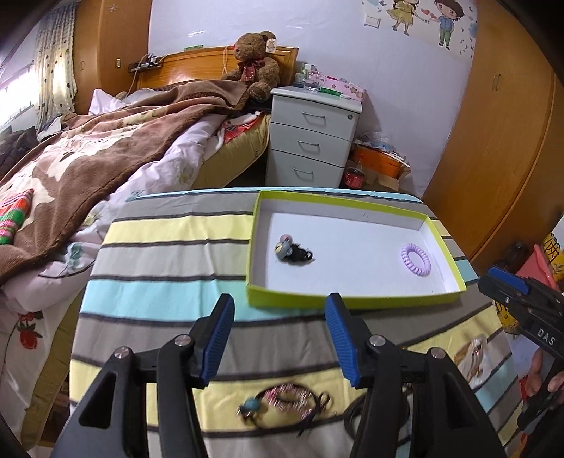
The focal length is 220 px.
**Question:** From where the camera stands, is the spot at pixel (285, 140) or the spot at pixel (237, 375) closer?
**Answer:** spot at pixel (237, 375)

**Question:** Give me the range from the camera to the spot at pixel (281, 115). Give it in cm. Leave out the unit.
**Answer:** 86.3

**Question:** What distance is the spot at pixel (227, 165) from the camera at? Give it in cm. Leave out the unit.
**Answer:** 77.8

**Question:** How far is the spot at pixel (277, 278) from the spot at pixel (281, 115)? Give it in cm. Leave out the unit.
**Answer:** 88.5

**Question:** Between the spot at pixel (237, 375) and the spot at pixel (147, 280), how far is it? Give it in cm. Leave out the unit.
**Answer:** 13.8

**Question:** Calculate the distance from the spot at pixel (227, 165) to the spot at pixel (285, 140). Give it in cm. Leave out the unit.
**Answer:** 34.1

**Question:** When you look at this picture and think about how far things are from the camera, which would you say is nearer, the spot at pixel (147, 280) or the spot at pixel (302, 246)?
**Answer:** spot at pixel (147, 280)

